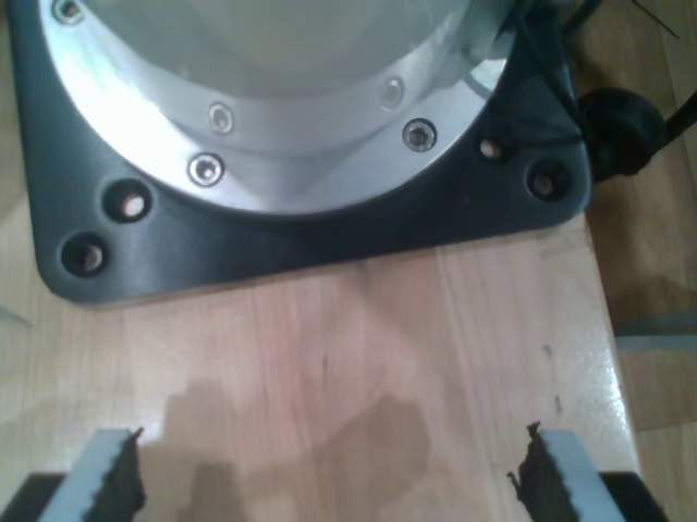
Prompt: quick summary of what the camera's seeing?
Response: A silver ring bolted onto a dark plate with holes in it, sitting on a light wooden surface, with a black cable connector at the right and the gripper's fingertips at the bottom.

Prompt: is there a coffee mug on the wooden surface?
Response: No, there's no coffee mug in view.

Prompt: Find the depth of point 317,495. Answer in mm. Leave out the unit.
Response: 173

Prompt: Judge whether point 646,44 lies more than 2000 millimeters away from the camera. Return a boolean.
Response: false

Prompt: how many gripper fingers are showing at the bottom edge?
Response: Two gripper fingers.

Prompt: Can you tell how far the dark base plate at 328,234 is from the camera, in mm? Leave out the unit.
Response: 176

